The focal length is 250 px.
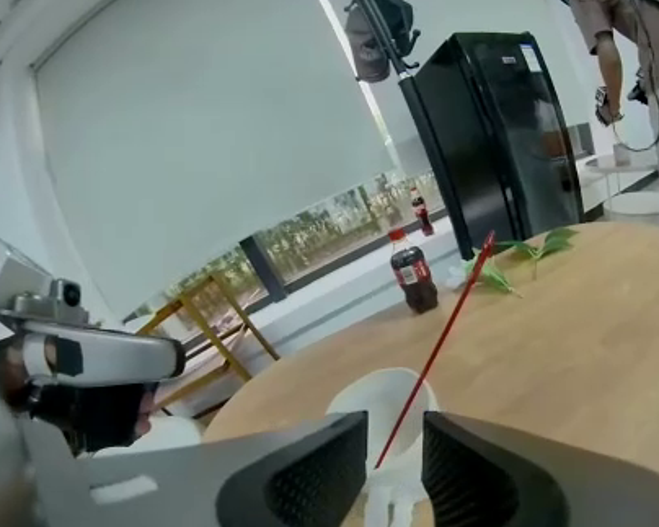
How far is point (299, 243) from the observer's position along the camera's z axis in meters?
1.34

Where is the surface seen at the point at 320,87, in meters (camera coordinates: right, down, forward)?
(-0.082, -0.817, 1.063)

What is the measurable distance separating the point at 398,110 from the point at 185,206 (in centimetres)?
110.1

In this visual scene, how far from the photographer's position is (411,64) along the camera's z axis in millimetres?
695

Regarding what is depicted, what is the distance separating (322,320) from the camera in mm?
1061

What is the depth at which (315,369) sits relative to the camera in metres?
0.43

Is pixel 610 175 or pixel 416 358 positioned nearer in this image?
pixel 416 358

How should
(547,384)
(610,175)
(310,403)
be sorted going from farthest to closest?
(610,175) > (310,403) > (547,384)

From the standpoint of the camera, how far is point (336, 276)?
1.18 m

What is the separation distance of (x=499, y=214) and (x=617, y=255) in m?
0.49

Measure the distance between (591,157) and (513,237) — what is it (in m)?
1.61

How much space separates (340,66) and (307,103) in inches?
9.70

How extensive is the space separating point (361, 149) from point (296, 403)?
109.6 cm

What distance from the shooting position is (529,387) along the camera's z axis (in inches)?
6.85

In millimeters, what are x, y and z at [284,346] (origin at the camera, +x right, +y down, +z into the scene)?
(-210, 364, 1090)

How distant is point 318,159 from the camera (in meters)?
1.13

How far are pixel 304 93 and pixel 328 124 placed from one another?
188 mm

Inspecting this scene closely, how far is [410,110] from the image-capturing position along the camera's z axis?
2.182 feet

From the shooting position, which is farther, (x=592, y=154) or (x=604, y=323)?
(x=592, y=154)

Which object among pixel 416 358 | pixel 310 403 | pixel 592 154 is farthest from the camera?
pixel 592 154

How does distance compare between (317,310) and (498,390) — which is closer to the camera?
(498,390)

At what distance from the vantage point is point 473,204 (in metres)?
0.69

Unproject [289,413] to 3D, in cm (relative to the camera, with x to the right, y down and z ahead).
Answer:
(-7.3, 22.9, 35.3)
